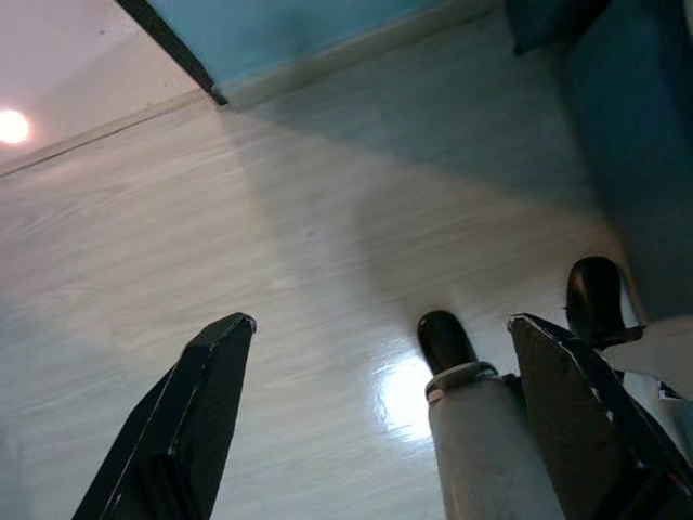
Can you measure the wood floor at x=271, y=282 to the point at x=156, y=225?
191mm.
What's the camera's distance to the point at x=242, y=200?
642mm.
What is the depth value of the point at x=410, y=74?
625mm.
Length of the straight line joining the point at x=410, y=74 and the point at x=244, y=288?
390mm.
